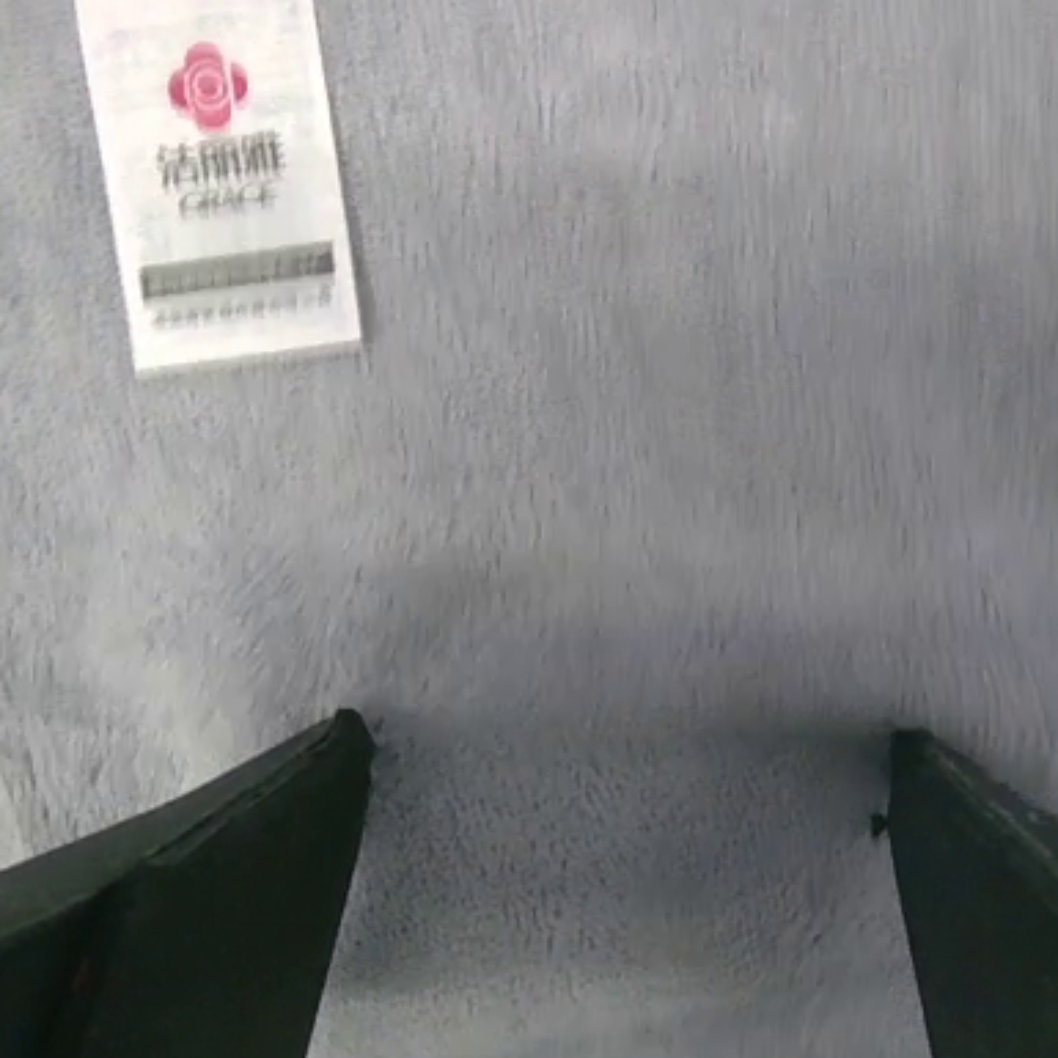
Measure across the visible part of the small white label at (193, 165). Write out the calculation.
Physical size ≈ 3.0 cm
Edge pixels: (104, 179), (332, 144)
Size in pixels = √((332 − 104)² + (179 − 144)²) = 231 px
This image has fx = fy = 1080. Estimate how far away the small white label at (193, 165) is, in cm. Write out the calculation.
Depth = focal length × physical size / size in pixels = 1080 × 3.0 / 231 = 14.0 cm
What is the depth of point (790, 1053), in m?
0.165
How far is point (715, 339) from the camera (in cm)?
14.5
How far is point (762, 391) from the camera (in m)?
0.147
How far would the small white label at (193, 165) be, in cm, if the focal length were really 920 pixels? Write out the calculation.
Depth = focal length × physical size / size in pixels = 920 × 3.0 / 231 = 11.9 cm
